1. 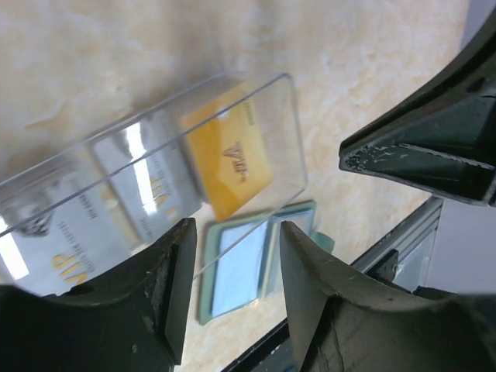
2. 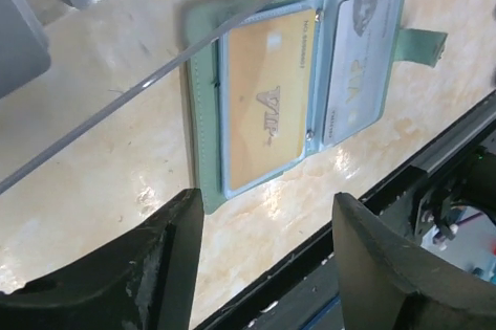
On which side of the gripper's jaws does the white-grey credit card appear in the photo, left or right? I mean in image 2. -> right
